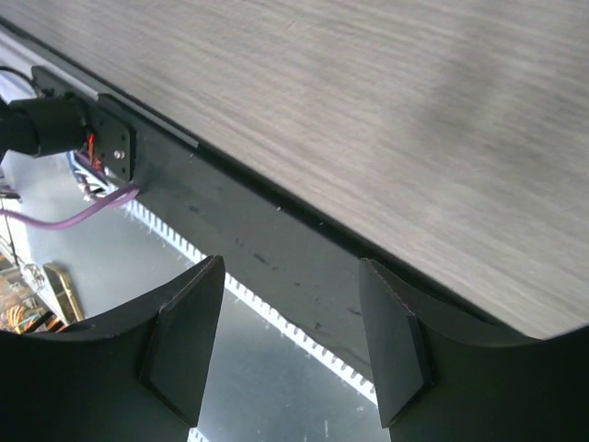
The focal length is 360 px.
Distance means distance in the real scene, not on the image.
the spot at (343, 145) distance from the spot at (179, 411): 198 millimetres
sensor-to-spot at (222, 152) distance: 322 millimetres
distance camera to the spot at (517, 29): 174 millimetres
which farther the spot at (44, 236) or the spot at (514, 112): The spot at (44, 236)
